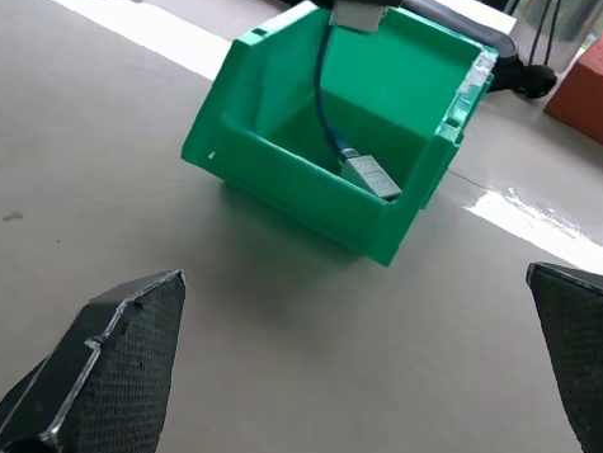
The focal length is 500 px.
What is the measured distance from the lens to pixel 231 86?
0.25 metres

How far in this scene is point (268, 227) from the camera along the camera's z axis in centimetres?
28.1

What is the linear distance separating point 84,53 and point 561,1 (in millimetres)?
465

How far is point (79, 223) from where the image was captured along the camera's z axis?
0.25 meters

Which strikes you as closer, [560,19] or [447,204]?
[447,204]

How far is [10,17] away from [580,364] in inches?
17.29

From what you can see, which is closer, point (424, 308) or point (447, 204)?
point (424, 308)

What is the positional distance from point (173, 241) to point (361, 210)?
9.8cm

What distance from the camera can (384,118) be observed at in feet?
1.26

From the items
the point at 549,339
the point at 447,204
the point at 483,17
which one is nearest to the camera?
the point at 549,339

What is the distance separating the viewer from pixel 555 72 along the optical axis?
53.9 cm

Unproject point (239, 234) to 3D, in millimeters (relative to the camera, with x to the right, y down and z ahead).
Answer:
(-34, 4, 273)

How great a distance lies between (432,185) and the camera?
241 mm

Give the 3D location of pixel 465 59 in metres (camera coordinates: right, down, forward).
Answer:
(0.119, -0.121, 0.358)

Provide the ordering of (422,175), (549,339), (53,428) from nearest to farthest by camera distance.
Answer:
1. (53,428)
2. (549,339)
3. (422,175)

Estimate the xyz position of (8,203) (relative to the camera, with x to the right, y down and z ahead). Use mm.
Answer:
(-148, -12, 253)

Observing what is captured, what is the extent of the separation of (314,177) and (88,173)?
13.0 cm

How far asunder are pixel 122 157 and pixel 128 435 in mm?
249

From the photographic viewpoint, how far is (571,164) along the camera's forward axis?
0.42 m

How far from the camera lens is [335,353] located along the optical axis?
231mm

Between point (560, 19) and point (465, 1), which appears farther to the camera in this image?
point (465, 1)

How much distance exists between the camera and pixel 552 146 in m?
0.44

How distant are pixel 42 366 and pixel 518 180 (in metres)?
0.38
